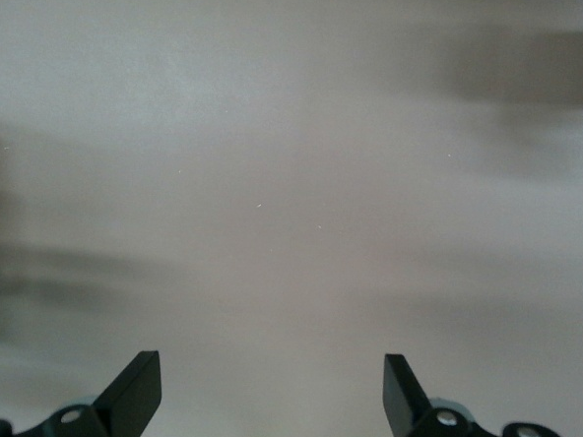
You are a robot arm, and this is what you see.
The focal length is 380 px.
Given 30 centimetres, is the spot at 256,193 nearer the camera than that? no
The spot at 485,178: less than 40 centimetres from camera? no
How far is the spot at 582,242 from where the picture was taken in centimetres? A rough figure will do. 53 centimetres
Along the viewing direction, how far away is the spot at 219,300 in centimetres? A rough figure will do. 61 centimetres
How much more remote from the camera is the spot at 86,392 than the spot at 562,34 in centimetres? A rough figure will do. 17 centimetres
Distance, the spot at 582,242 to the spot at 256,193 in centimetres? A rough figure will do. 48 centimetres
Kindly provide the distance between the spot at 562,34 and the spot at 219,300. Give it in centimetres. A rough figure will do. 61 centimetres
